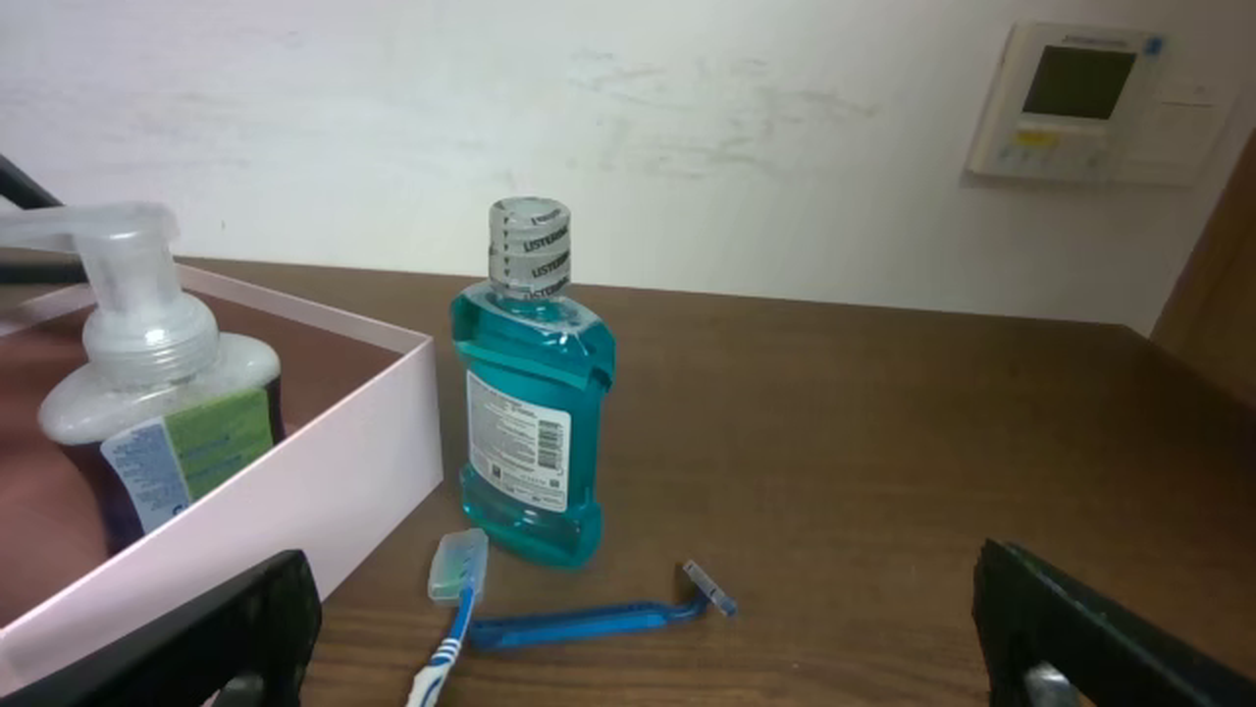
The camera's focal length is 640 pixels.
Measured across, the small screen at (1084, 103) comes to 6 cm.
Measured from the camera, the small screen at (1084, 103) is 55 cm away.
